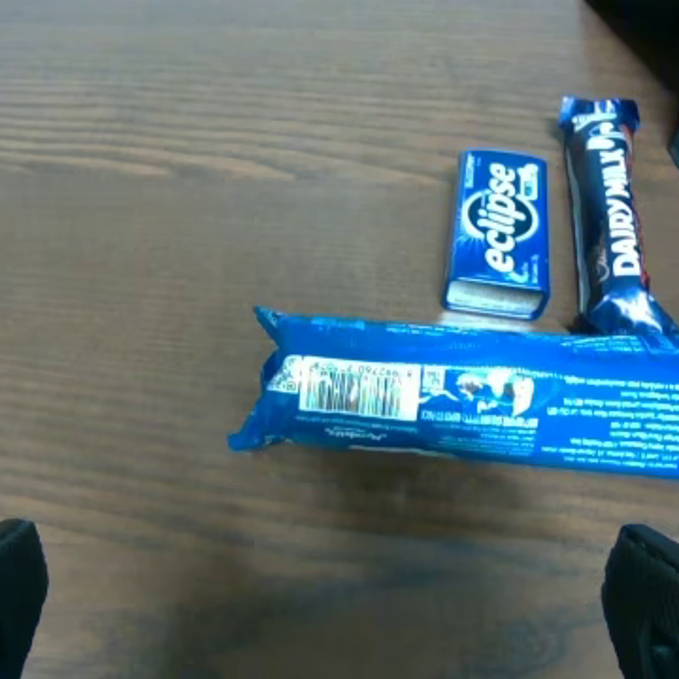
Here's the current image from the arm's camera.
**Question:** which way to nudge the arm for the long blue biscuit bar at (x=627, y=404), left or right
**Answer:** Right.

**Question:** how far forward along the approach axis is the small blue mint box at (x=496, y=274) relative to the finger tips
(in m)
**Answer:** Something like 0.151 meters.

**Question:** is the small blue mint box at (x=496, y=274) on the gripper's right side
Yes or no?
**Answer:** Yes

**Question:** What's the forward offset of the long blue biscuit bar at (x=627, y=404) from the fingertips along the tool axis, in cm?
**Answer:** 8.6 centimeters forward.

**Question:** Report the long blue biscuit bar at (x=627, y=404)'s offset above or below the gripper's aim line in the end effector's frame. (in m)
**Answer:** It's 0.026 meters down.

